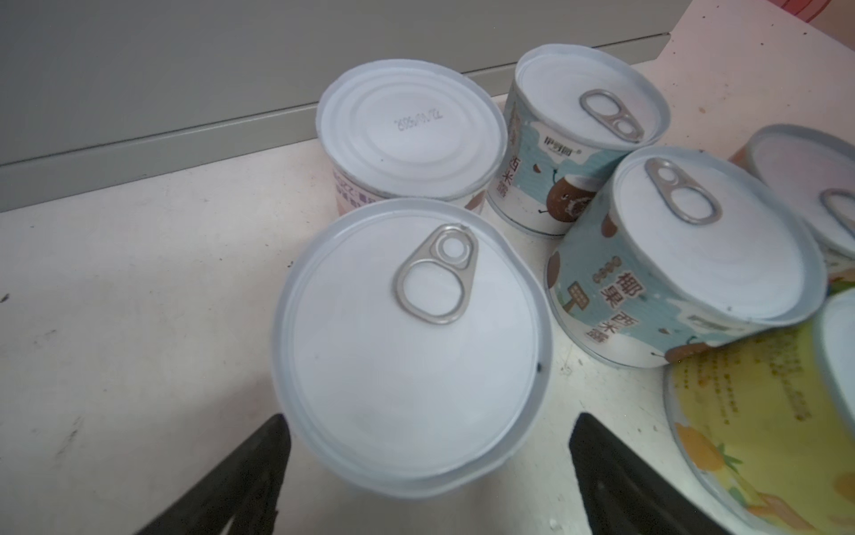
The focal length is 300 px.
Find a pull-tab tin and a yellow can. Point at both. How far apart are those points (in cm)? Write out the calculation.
Pull-tab tin: pixel (449, 248), depth: about 9.4 cm
Yellow can: pixel (758, 398), depth: about 10.3 cm
Difference in the image plane: about 11.8 cm
Depth difference = 10.3 - 9.4 = 0.9 cm
Distance = sqrt(difference in the image plane^2 + depth difference^2) = sqrt(11.8^2 + 0.9^2) = 11.8 cm
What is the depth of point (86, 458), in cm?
10.8
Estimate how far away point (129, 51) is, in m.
0.126
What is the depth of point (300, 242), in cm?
15.8
